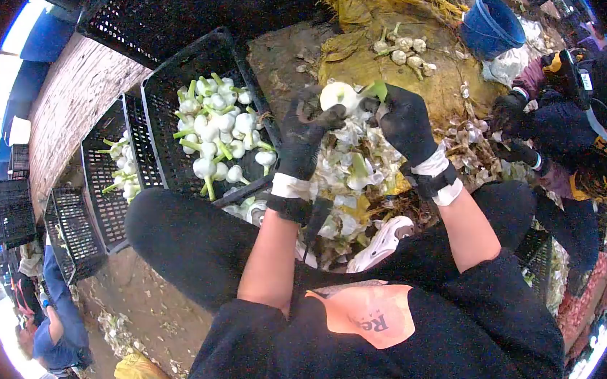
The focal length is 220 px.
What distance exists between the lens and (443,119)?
65.9 centimetres

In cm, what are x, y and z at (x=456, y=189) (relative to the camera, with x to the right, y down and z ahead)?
(20.9, -0.2, 25.0)

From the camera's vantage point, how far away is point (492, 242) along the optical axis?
0.235 metres

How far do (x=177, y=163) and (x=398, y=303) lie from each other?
62.8 cm

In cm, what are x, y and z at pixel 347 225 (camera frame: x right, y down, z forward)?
(12.6, 10.3, 61.9)

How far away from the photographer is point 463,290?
0.225 meters

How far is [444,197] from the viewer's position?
26.2 centimetres

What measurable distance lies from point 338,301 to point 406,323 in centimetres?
9.5

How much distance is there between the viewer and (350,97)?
294 mm

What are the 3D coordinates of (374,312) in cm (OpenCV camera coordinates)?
(8.8, 15.0, 23.1)

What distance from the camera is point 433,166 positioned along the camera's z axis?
257 millimetres

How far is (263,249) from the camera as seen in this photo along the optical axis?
308mm

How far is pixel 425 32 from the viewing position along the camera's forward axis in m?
0.634

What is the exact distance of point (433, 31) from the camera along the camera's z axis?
0.631 meters
